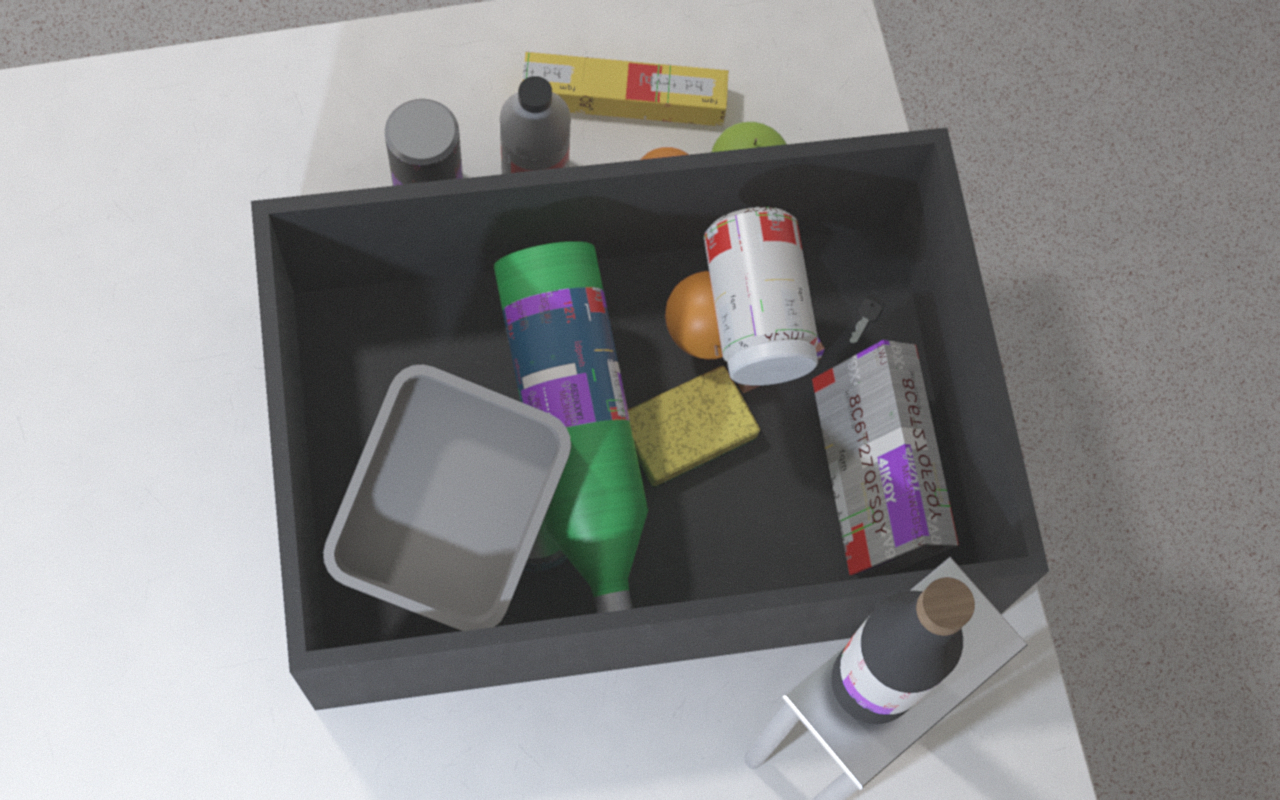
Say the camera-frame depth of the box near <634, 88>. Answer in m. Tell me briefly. 1.69 metres, roughly.
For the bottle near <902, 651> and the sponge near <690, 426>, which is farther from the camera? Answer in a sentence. The farther one is the sponge.
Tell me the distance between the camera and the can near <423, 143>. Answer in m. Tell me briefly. Somewhere near 1.56 metres.
